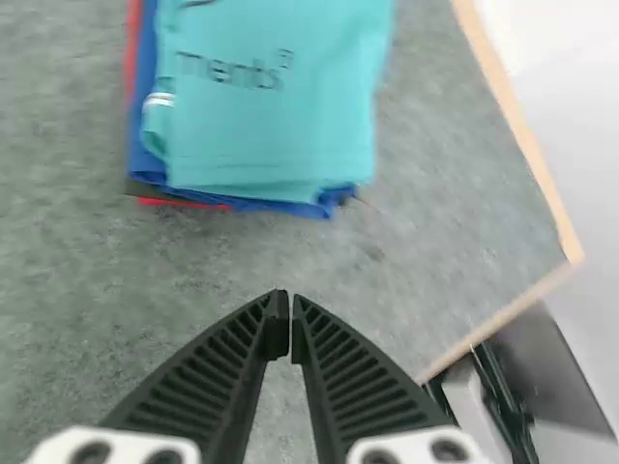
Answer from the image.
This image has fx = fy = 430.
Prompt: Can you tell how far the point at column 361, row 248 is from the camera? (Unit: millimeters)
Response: Around 350 millimeters.

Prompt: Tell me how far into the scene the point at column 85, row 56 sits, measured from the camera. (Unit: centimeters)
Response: 29.1 centimeters or so.

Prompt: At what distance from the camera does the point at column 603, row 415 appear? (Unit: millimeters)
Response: Looks like 868 millimeters.

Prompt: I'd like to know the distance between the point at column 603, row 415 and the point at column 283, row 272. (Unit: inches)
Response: 34.3 inches or so.

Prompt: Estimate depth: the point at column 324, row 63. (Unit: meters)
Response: Looks like 0.268 meters.

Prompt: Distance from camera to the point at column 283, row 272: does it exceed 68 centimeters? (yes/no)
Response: no

